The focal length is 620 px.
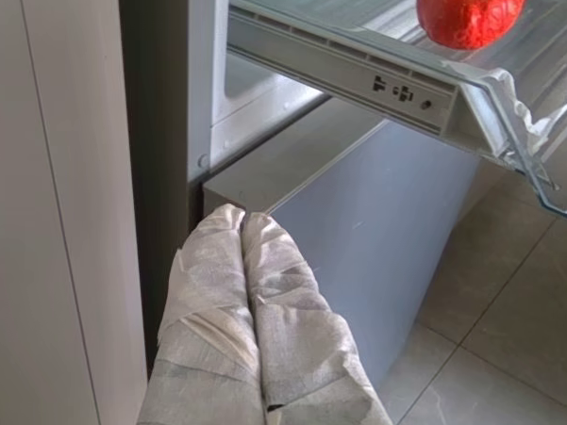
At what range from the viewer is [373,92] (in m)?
0.426

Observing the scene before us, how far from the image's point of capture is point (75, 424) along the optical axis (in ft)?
1.698

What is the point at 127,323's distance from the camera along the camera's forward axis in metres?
0.517

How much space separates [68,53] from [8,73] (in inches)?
1.57

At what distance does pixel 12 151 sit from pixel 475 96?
0.267 metres

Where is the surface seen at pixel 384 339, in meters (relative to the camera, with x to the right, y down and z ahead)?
(0.161, 0.212, 1.048)

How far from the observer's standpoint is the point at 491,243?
5.400 feet

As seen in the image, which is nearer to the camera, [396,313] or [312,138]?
[312,138]

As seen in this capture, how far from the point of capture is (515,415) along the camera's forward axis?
4.213ft

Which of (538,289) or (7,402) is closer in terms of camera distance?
(7,402)

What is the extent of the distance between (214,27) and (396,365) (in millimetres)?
1057

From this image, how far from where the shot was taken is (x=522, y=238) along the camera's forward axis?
1679 millimetres

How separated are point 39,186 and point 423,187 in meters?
0.529

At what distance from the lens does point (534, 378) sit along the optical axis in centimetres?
135.6

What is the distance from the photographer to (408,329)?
1.213 m

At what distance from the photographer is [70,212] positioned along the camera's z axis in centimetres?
39.2

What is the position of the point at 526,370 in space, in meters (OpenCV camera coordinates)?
(0.502, 0.337, 1.369)

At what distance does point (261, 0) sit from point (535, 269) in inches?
52.64

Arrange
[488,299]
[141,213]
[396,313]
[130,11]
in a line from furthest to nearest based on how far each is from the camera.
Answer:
[488,299]
[396,313]
[141,213]
[130,11]

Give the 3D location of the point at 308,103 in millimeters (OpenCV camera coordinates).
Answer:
(19, -98, 575)

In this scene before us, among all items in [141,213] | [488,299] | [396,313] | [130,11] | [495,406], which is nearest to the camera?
[130,11]

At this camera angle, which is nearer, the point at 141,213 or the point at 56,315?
the point at 56,315

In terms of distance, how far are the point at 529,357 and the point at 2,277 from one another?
127.3 cm
